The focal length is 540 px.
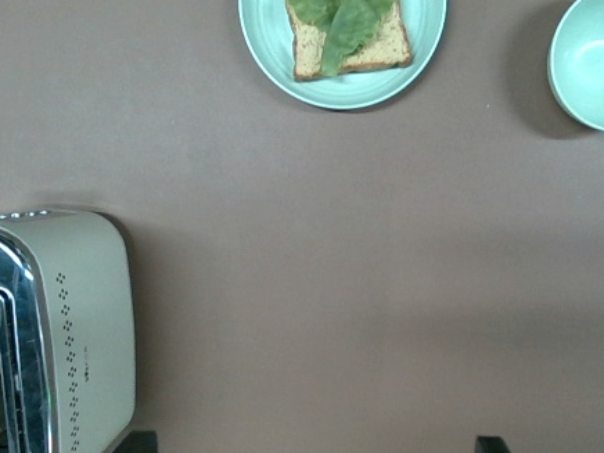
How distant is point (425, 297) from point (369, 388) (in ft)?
0.394

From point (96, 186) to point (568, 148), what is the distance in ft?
1.625

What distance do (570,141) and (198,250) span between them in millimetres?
405

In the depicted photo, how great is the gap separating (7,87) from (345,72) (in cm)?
35.0

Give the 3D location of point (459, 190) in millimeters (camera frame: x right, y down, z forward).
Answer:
(164, -37, 551)

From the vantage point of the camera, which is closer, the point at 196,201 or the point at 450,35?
the point at 450,35

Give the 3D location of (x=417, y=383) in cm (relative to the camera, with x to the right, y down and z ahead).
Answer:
(12.7, 17.3, 57.4)

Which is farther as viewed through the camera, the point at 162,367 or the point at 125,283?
the point at 162,367

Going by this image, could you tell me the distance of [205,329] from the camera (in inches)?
23.37

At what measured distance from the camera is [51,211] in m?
0.547

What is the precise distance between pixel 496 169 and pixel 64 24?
465 millimetres

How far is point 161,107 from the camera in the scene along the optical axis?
576 mm

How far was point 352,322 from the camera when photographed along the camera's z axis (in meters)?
0.576

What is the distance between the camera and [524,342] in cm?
55.8

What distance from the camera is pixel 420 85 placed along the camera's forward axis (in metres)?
0.546

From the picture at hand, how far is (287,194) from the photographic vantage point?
0.571 meters

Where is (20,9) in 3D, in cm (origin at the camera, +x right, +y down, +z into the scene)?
(-28.3, -21.8, 58.2)

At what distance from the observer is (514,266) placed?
55.2cm

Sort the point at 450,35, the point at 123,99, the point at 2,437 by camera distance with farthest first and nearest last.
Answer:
the point at 123,99, the point at 450,35, the point at 2,437

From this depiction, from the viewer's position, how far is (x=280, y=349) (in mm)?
587

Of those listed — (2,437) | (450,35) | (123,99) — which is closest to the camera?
(2,437)

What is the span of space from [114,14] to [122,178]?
163 millimetres
